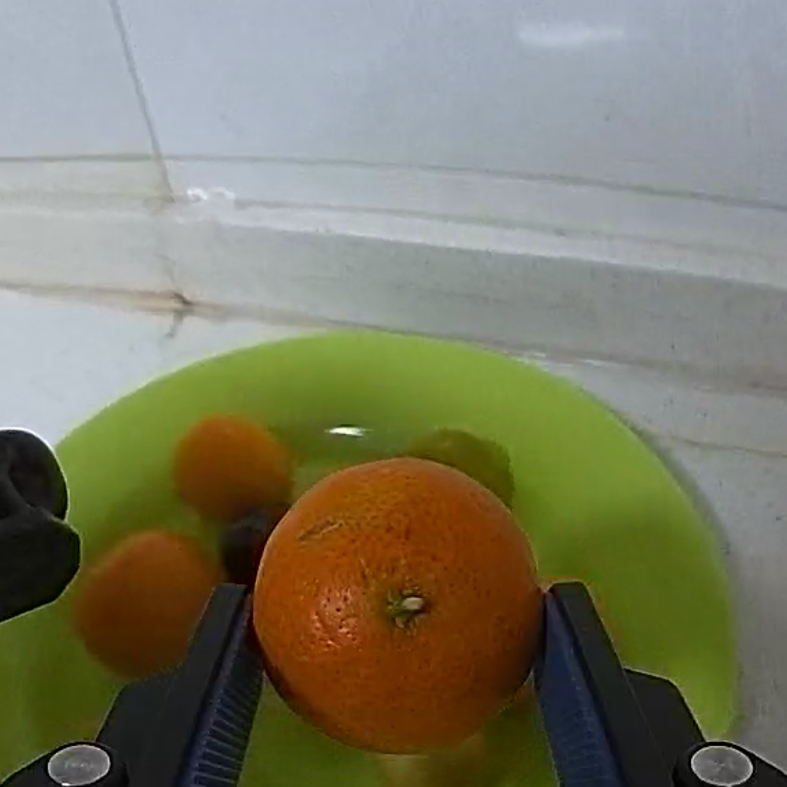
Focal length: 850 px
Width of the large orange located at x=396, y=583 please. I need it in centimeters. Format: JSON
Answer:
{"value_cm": 3.8}
